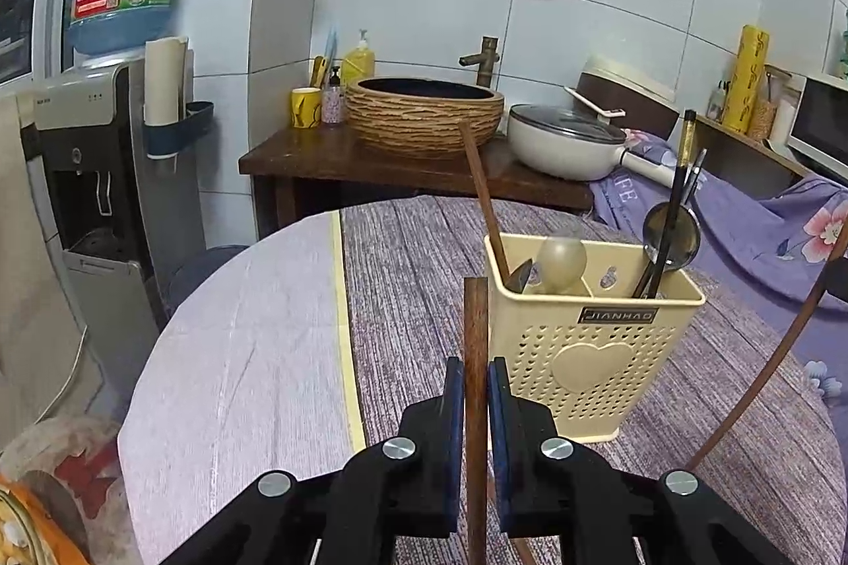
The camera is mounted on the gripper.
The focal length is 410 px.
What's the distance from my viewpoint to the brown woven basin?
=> 30.7 in.
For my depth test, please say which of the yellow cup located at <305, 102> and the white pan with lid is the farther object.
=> The yellow cup.
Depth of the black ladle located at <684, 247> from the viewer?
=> 10.0 in.
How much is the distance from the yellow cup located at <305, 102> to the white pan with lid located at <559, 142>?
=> 26.8 in.
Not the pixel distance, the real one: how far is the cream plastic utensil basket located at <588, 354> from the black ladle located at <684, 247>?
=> 4.0 in.
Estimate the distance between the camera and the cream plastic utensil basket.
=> 9.6 in.
